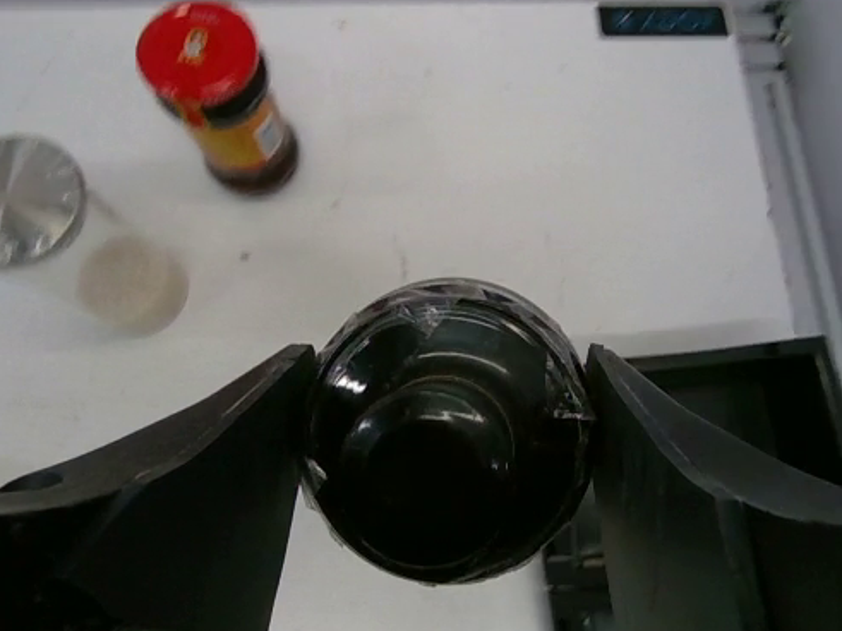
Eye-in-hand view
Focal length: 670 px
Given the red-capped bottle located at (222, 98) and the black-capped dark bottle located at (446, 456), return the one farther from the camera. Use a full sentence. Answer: When the red-capped bottle located at (222, 98) and the black-capped dark bottle located at (446, 456) are compared by camera distance, the farther is the red-capped bottle.
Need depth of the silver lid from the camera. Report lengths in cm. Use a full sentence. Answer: From the viewpoint of this photo, the silver lid is 31.6 centimetres away.
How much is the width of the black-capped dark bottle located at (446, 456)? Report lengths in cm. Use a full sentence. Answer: For the black-capped dark bottle located at (446, 456), the width is 5.1 centimetres.
